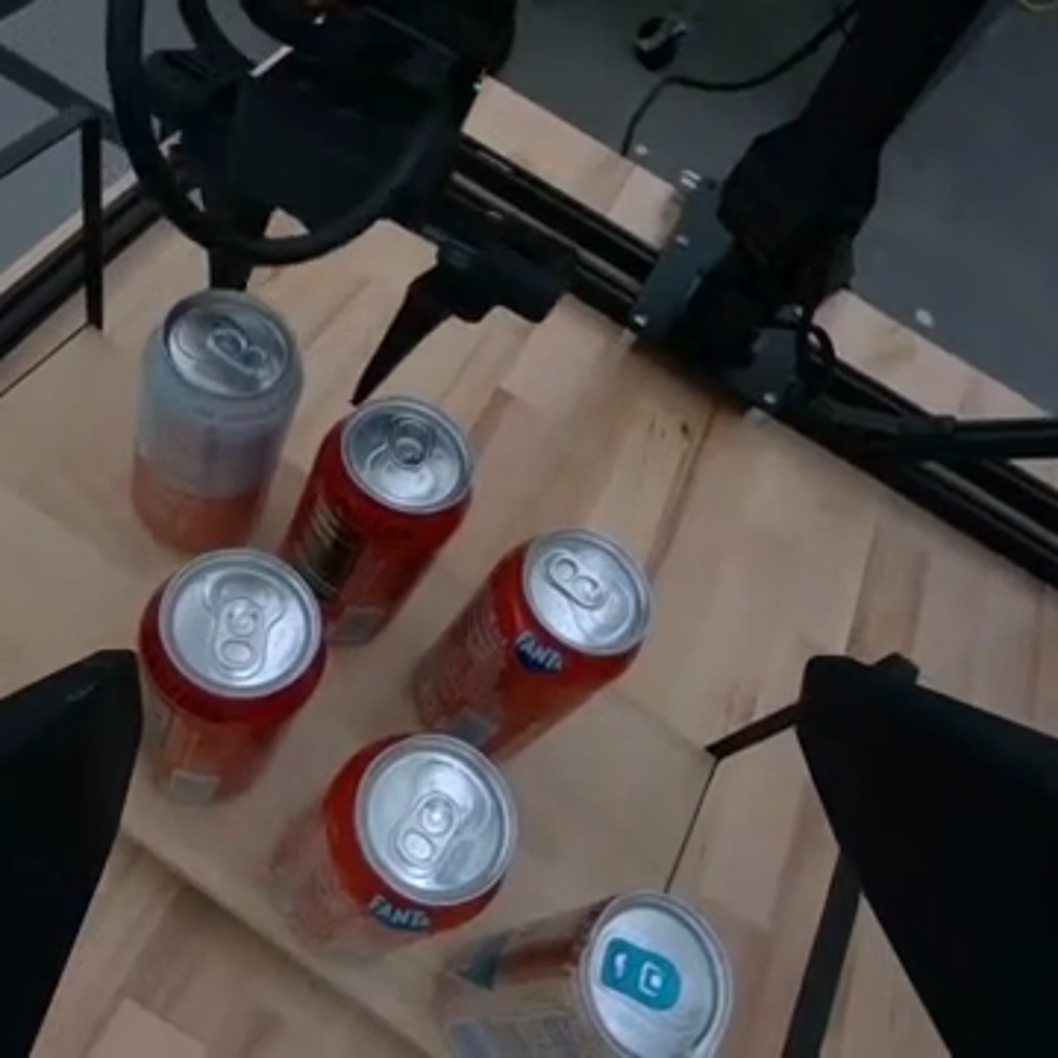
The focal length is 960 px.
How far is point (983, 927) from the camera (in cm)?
7.9
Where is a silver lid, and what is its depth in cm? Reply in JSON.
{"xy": [242, 618], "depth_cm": 32.1}
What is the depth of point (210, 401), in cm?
37.2
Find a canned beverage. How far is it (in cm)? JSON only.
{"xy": [221, 377], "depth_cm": 37.4}
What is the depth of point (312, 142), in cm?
31.0
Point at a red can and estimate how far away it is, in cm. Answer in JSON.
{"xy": [542, 642], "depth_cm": 36.0}
